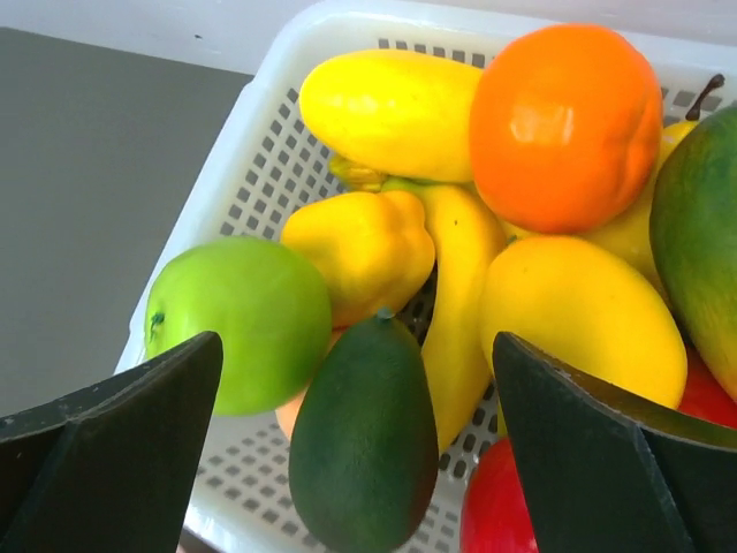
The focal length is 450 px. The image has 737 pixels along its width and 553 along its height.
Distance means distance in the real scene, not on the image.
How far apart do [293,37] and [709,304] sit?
225 millimetres

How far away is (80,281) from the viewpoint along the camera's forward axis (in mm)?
364

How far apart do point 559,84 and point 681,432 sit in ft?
0.441

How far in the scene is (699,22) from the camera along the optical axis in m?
0.191

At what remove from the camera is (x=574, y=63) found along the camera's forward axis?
163mm

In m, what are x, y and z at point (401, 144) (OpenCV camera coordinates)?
(0.015, -0.063, 0.210)

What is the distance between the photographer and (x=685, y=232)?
15.5 centimetres

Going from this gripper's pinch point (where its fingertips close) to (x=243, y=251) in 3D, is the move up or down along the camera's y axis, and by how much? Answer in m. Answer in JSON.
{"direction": "up", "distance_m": 0.032}

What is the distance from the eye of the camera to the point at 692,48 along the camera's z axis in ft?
0.604

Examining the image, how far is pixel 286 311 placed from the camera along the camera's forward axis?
7.14 inches

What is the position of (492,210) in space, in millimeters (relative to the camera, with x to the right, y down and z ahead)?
(56, -32, 203)

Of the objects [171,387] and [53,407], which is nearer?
[53,407]

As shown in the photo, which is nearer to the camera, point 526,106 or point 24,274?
point 526,106

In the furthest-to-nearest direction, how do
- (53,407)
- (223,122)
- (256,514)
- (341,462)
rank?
(223,122) → (256,514) → (341,462) → (53,407)

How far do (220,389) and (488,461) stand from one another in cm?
11.3

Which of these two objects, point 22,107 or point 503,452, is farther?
point 22,107

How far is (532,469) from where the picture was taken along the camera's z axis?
116mm

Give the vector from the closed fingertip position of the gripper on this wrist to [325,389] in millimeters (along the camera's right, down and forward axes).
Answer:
(-13, 21, 22)

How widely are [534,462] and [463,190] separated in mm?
147

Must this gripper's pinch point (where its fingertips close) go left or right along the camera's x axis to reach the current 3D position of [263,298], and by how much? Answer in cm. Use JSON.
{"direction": "left", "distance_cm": 3.8}

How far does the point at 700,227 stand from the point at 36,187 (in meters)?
0.487

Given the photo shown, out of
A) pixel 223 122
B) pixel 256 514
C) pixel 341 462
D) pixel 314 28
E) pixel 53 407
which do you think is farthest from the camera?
pixel 223 122

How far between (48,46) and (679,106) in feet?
1.774

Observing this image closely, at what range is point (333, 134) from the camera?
22.2 centimetres

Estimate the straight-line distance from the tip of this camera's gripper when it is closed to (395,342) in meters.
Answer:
0.026

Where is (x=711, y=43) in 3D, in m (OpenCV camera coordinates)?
(0.140, -0.097, 0.182)

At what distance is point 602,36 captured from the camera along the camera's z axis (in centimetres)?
16.5
